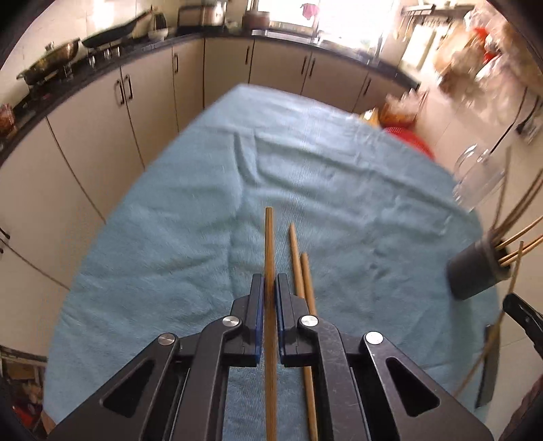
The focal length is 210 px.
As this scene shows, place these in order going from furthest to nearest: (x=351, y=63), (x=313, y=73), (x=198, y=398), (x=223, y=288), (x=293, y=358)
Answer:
1. (x=313, y=73)
2. (x=351, y=63)
3. (x=223, y=288)
4. (x=293, y=358)
5. (x=198, y=398)

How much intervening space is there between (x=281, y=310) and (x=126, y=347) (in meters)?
0.149

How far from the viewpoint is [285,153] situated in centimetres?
29.2

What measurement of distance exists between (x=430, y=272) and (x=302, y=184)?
0.225m

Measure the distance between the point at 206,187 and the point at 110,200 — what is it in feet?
3.025

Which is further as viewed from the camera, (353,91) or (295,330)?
(353,91)

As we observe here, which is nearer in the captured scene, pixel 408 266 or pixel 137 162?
pixel 408 266

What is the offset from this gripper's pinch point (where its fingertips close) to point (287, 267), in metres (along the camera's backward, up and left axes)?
(-0.068, -0.005, -0.017)

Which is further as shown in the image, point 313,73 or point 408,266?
point 313,73

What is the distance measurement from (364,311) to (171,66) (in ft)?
4.377

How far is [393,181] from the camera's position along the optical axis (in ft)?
1.026

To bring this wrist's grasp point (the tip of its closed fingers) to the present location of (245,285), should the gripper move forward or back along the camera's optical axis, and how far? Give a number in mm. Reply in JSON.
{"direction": "forward", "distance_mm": 52}

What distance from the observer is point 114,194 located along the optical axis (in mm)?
830

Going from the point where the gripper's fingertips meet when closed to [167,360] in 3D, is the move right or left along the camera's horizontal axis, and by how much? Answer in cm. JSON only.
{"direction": "left", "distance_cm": 3.6}

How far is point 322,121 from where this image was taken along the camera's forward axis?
37.7 centimetres

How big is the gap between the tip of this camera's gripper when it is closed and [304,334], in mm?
57

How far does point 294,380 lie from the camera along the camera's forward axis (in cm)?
14.2

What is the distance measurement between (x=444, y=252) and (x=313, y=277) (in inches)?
9.85

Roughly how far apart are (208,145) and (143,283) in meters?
0.205

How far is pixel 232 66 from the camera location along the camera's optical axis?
1.102 m

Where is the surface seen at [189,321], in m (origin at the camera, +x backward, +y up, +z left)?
(-0.155, -0.081, 0.068)

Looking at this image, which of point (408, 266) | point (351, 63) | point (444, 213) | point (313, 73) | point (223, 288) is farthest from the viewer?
point (313, 73)

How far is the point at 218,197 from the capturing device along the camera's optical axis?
0.229m

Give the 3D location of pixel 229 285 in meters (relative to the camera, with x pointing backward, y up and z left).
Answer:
(-0.180, -0.053, 0.036)

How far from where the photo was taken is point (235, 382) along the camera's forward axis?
0.133m

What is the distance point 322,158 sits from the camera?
0.303 meters

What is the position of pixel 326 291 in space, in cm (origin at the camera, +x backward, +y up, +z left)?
(-19.2, -6.4, -5.6)
